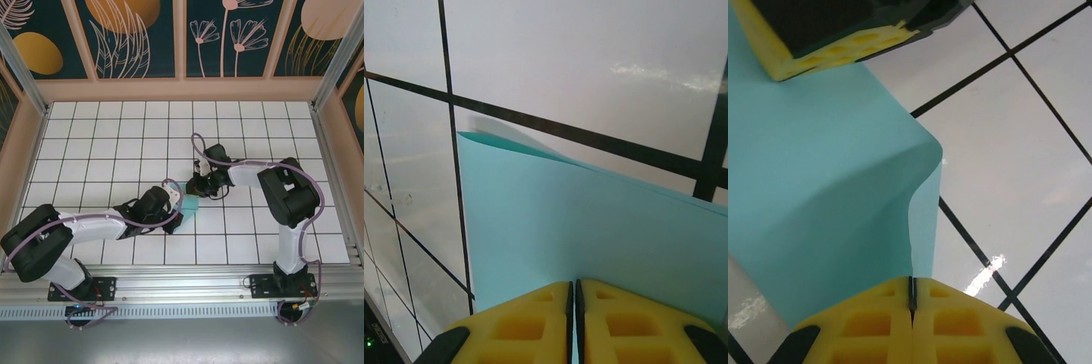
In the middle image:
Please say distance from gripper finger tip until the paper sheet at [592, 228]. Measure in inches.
1.0
